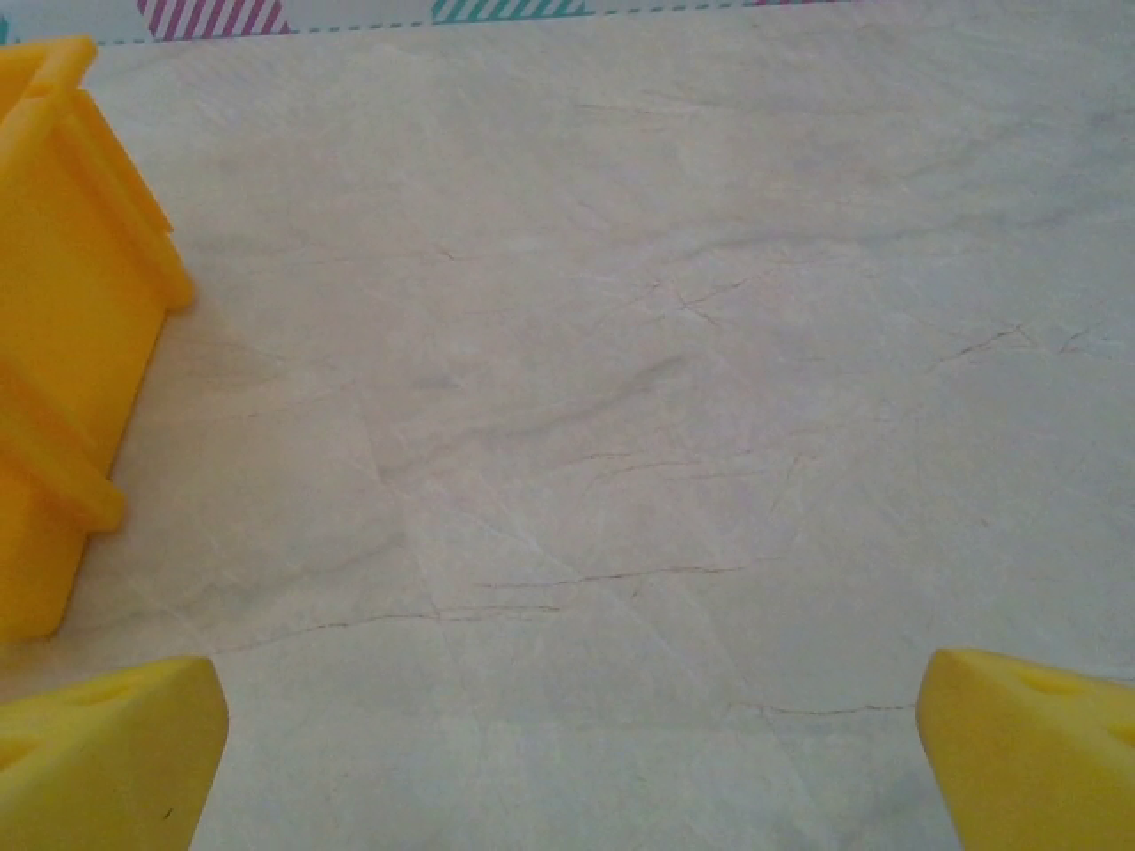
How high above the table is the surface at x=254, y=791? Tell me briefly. It's 0 mm up.
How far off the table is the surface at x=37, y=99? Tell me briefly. Its height is 78 mm.
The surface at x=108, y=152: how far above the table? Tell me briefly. It's 58 mm up.
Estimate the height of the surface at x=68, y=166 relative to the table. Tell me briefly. It's 64 mm up.
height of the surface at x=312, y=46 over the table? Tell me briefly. It's 0 mm up.
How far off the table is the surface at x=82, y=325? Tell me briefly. It's 35 mm up.
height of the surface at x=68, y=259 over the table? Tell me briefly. Its height is 49 mm.
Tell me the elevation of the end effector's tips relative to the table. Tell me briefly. I'd estimate 63 mm.
